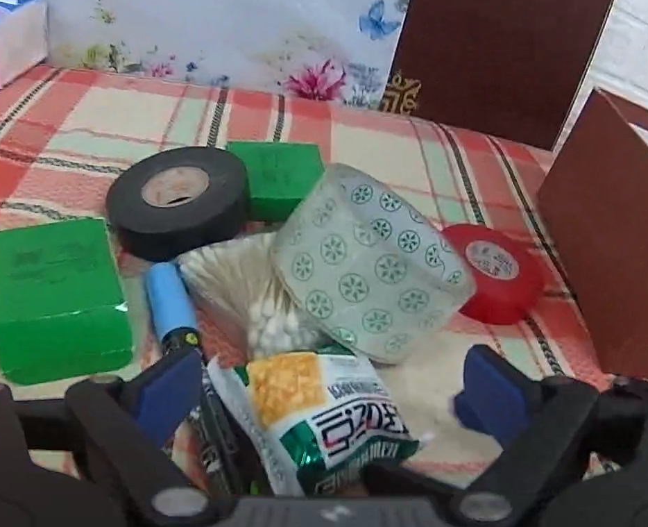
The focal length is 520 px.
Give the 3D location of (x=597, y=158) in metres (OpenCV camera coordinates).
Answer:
(0.185, -0.069, 0.310)

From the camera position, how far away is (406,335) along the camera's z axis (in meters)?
0.213

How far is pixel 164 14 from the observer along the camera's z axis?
1.296ft

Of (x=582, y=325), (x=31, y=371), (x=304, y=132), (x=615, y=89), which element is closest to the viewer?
(x=31, y=371)

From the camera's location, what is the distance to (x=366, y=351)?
0.214 meters

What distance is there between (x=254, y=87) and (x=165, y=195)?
0.764ft

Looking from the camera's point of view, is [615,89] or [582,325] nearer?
[582,325]

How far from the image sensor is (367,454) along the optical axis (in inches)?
6.70

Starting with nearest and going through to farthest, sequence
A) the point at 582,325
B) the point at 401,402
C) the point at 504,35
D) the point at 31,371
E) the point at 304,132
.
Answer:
the point at 31,371
the point at 401,402
the point at 582,325
the point at 304,132
the point at 504,35

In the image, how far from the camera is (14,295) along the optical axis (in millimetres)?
181

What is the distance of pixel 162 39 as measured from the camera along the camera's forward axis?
0.409 m

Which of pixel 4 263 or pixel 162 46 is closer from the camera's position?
pixel 4 263

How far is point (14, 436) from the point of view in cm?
7.2

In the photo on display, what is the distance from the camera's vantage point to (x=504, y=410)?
0.377ft

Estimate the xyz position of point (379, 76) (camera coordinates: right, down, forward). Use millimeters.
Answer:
(51, -172, 453)

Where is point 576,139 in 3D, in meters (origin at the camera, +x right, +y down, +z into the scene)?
(0.187, -0.090, 0.343)

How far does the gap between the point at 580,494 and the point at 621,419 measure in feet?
0.104

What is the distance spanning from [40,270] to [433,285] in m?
0.163

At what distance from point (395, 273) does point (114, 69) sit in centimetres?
36.2

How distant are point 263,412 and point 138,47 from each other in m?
0.371

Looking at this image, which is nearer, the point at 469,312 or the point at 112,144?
the point at 469,312

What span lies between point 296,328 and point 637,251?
0.198 meters

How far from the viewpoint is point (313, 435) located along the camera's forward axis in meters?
0.162
